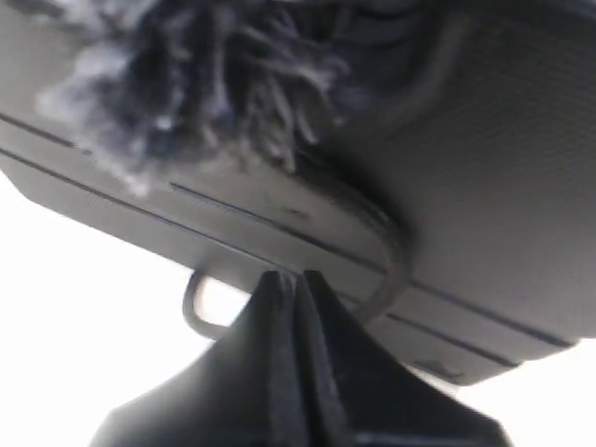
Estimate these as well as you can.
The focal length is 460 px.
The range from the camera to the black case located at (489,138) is 3.5 inches.
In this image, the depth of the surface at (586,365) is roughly 9.6 inches.
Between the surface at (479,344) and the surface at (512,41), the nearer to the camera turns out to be the surface at (512,41).
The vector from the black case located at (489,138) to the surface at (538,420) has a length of 7.9 inches.
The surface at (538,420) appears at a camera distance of 9.2 inches.
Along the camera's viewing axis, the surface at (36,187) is 9.8 inches out.
